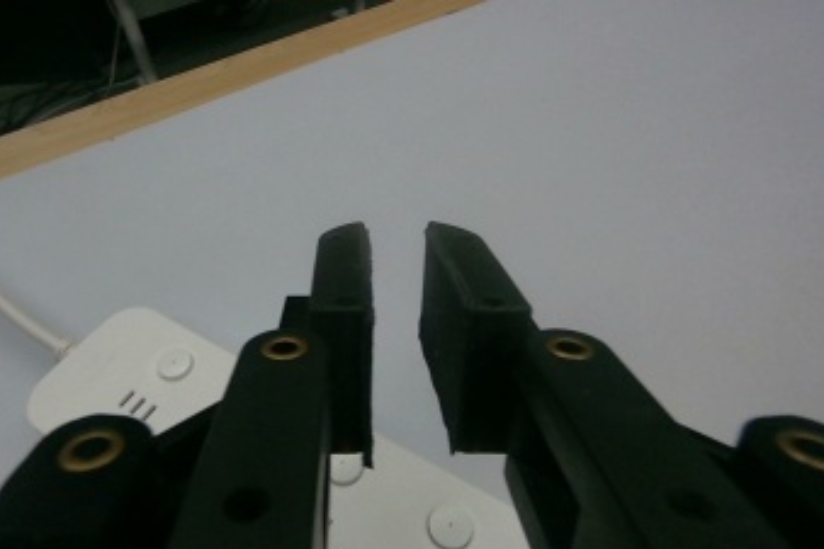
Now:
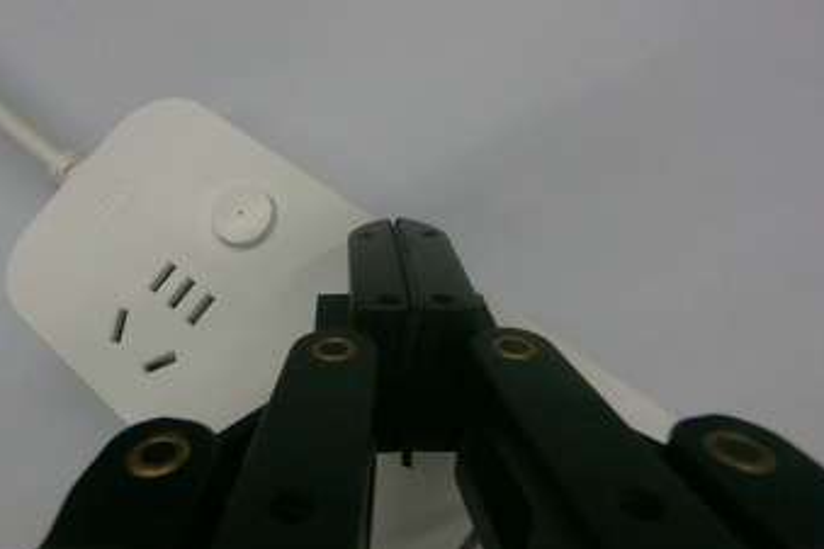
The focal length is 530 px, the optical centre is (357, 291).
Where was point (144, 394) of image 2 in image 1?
hidden
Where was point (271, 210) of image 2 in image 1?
[190, 360]
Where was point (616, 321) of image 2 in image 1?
[387, 416]
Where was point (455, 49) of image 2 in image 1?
[300, 280]
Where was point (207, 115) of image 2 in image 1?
[157, 315]
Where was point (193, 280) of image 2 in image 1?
[145, 398]
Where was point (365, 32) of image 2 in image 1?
[250, 272]
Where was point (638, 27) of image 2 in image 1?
[396, 267]
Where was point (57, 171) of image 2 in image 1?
[59, 350]
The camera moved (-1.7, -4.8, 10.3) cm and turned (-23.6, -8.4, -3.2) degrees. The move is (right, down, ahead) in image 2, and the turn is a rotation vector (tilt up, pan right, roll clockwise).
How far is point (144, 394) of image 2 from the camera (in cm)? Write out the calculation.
In image 1: hidden, so can't triangulate
Depth by eye ≈ 11.2 cm
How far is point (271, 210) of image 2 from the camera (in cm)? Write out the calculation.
In image 1: (190, 360)
Lens distortion: small
Without the rotation = (190, 360) rotated by (23.6, 8.4, 3.2) degrees = (272, 131)
Parallax in y = 131 - 210 = -79 px
Pixels from centre = 131 - 291 = -160 px
Depth = (focal length · move down - pixels from centre · move ahead) / parallax = (530 · (-4.8) - (-160) · 10.3) / (-79) = (-2544 - (-1648)) / (-79) = -896 / (-79) = 11.3 cm
